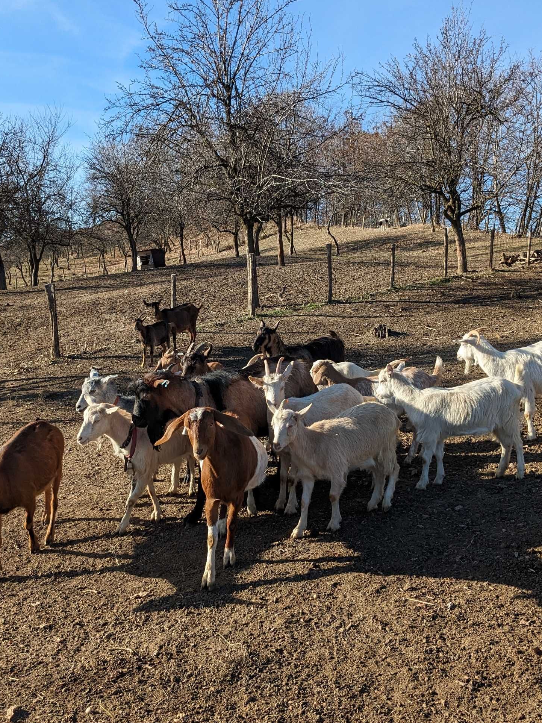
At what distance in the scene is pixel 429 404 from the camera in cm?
737

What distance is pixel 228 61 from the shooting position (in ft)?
60.0

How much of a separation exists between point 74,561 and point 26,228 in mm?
30538

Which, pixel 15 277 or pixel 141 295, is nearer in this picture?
pixel 141 295

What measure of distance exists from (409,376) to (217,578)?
4.11 m

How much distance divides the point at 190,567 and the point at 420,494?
2746 millimetres

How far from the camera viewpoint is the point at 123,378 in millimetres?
14619

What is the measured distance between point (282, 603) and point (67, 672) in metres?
1.75

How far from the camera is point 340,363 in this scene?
10707 millimetres

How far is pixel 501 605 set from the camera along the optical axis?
4.92 metres

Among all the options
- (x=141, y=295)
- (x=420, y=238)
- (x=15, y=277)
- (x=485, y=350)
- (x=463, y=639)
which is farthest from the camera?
(x=15, y=277)

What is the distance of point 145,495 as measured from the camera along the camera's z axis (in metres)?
7.95

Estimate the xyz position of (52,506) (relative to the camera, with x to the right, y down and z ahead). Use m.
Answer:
(-2.39, 1.59, 6.84)

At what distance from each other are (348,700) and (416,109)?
21245mm

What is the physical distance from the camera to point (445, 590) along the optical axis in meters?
5.19

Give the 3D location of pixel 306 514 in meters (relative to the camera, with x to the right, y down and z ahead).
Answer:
(0.36, 1.53, 6.30)

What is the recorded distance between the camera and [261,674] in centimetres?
441

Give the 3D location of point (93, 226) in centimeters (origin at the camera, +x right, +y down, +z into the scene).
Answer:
(-1160, -879, 4158)

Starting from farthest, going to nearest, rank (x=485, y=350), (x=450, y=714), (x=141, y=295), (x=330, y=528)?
(x=141, y=295)
(x=485, y=350)
(x=330, y=528)
(x=450, y=714)

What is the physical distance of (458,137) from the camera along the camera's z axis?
70.3ft

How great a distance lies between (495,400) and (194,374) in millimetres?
4339

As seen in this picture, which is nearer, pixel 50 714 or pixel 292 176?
pixel 50 714

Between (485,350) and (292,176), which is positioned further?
(292,176)
